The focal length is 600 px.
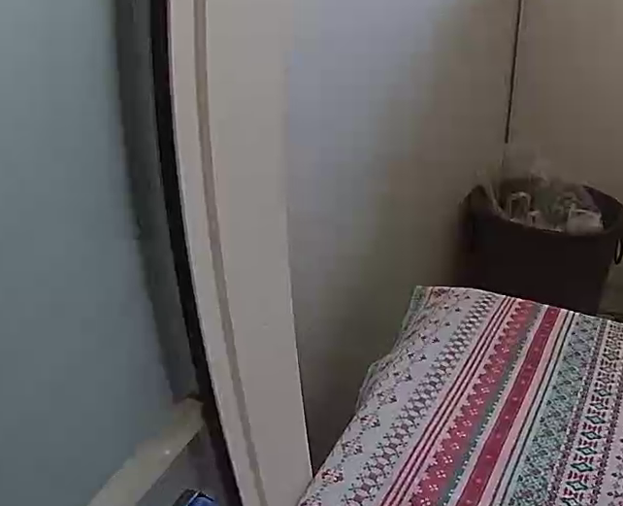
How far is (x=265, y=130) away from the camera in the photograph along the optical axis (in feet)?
0.925

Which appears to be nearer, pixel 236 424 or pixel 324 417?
pixel 236 424

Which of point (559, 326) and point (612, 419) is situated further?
point (559, 326)

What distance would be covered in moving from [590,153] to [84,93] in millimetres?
974

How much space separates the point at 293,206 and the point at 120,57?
1.066 ft

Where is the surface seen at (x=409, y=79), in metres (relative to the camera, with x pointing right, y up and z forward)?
(0.107, 0.205, 0.677)

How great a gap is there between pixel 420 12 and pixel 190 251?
20.57 inches

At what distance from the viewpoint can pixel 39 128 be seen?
0.195m

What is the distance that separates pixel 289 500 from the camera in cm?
37.6

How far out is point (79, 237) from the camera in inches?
8.78

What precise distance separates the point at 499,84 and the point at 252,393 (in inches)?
32.91

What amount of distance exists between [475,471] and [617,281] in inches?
31.91

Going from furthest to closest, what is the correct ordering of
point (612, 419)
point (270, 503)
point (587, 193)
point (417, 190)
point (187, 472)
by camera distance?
point (587, 193) > point (417, 190) > point (612, 419) > point (270, 503) > point (187, 472)

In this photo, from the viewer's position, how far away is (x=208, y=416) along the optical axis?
0.291m

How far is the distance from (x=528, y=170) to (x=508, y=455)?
739 millimetres

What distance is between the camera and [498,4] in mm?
874

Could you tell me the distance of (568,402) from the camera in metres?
0.442

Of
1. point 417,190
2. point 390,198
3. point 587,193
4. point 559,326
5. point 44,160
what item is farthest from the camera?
point 587,193

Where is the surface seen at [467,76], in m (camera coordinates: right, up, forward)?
(0.215, 0.262, 0.832)

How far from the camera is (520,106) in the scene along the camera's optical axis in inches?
40.52

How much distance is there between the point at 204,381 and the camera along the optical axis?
11.02 inches

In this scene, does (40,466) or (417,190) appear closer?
(40,466)

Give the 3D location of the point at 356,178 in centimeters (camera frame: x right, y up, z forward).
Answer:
(4.6, 7.8, 62.9)
